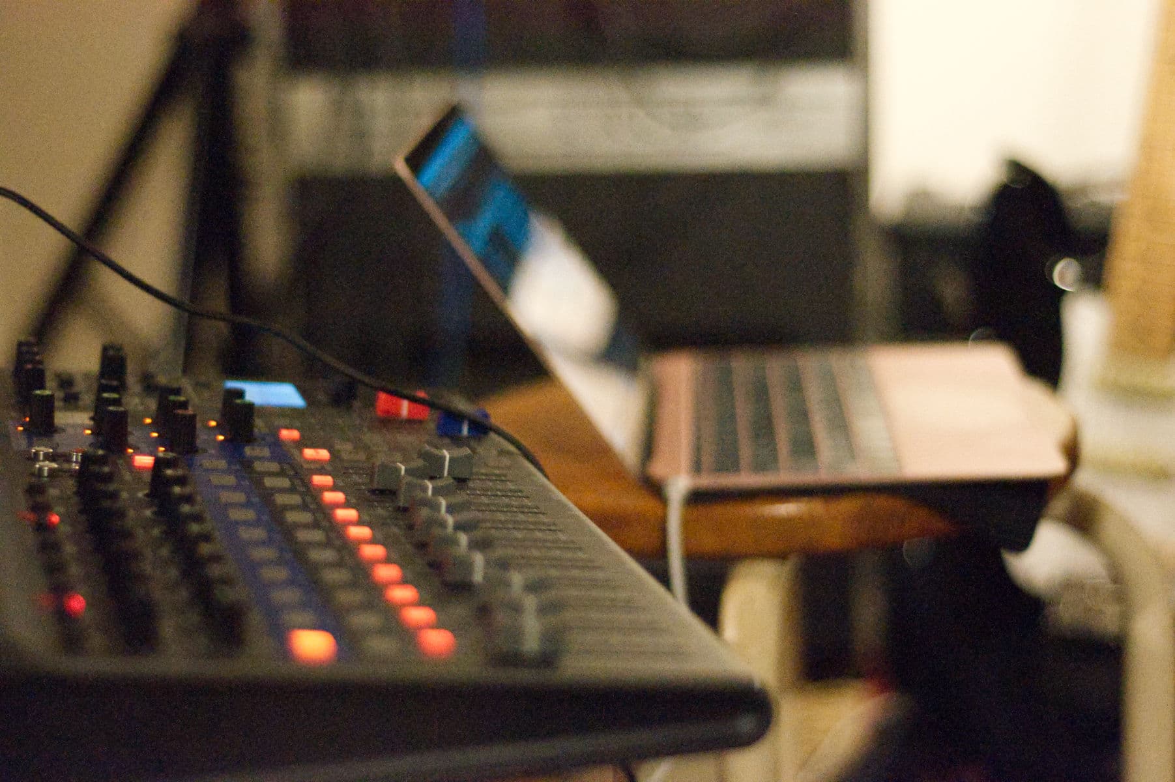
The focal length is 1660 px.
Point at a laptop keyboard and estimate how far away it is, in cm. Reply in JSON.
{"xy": [791, 414], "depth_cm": 85.0}
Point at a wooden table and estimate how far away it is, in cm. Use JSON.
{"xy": [717, 515], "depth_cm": 74.8}
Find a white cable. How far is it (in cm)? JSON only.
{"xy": [674, 535], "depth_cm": 73.5}
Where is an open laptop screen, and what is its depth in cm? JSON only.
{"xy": [530, 276], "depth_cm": 85.9}
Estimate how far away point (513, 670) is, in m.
0.503
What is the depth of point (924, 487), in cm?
74.7
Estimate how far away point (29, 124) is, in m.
0.839
